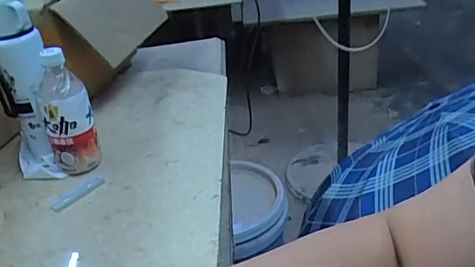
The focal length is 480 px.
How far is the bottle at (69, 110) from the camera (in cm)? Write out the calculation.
Endpoints: (48, 47), (83, 173)
True span ≈ 19.0 cm
Apparent span = √((83 - 48)² + (173 - 47)²) = 131 px
Depth = focal length · true span / apparent span = 480 · 19.0 / 131 = 69.6 cm
